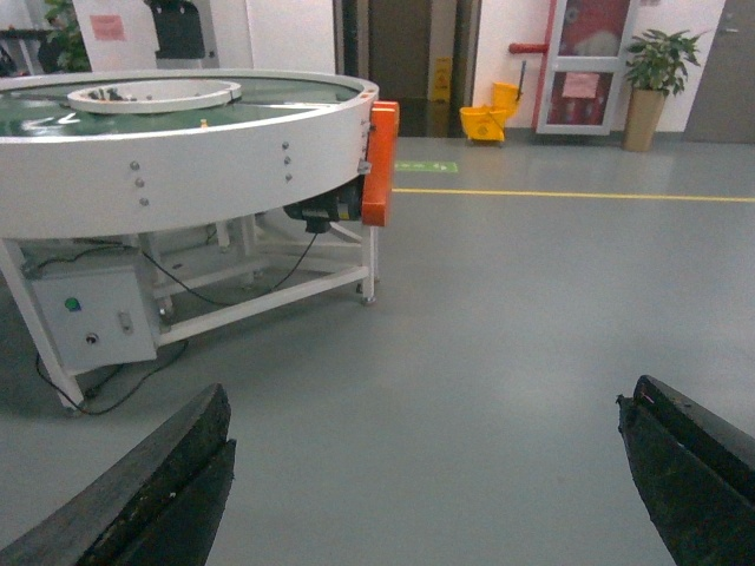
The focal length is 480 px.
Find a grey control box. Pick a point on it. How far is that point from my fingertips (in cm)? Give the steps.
Where the fingertips would meet: pixel (429, 402), depth ≈ 10.0 cm
Grey control box: pixel (98, 305), depth ≈ 128.9 cm
Ahead = object depth − fingertip depth = 128.9 − 10.0 = 118.9 cm
Right of the fingertips ≈ -79.8 cm
Down from the fingertips ≈ 0.8 cm
Distance = √(ahead² + right² + down²) = √(118.9² + (-79.8)² + 0.8²) = 143.2 cm
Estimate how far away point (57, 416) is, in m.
1.429
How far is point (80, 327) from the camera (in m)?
1.303
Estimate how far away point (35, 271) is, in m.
1.239
